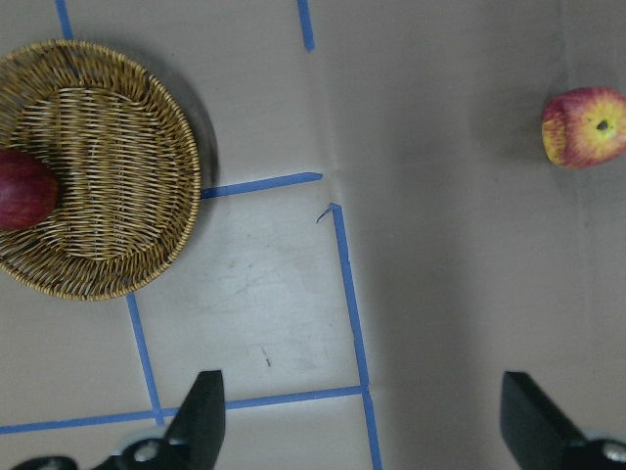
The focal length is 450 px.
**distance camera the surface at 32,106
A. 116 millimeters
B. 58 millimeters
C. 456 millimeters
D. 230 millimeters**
C.

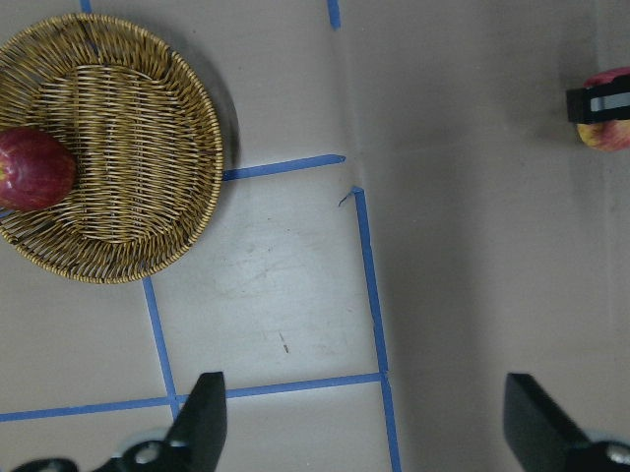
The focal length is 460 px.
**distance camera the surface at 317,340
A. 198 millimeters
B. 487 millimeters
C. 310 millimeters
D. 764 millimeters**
B.

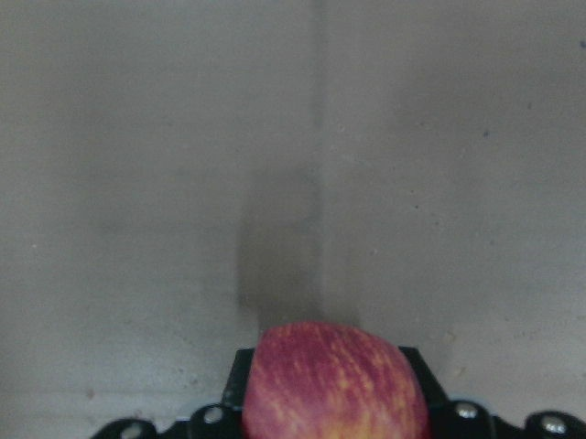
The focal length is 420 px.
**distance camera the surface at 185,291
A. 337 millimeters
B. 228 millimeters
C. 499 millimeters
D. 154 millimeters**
D.

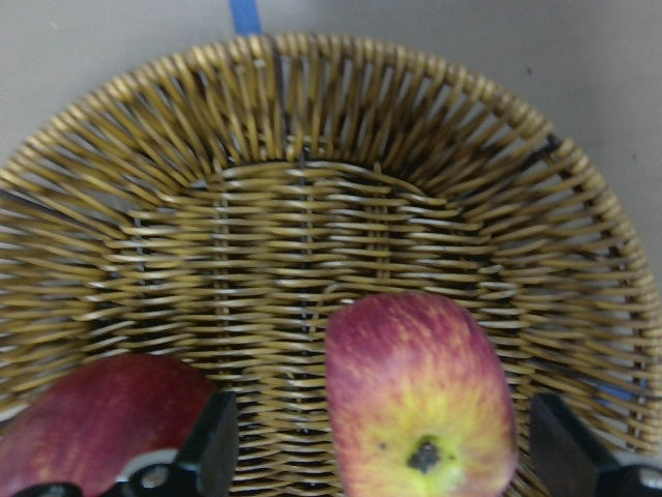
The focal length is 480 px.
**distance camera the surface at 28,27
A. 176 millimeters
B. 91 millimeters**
A.

